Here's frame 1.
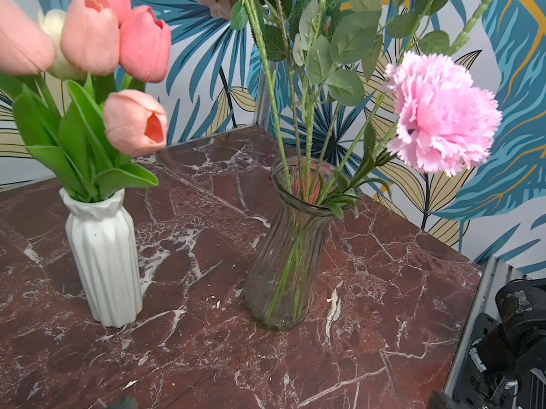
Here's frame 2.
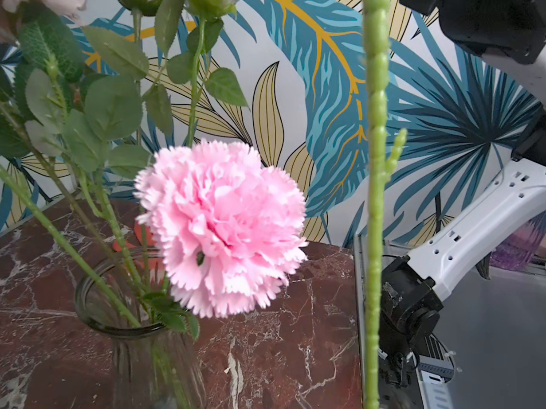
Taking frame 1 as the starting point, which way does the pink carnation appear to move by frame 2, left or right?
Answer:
left
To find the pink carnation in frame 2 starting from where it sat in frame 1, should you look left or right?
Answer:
left
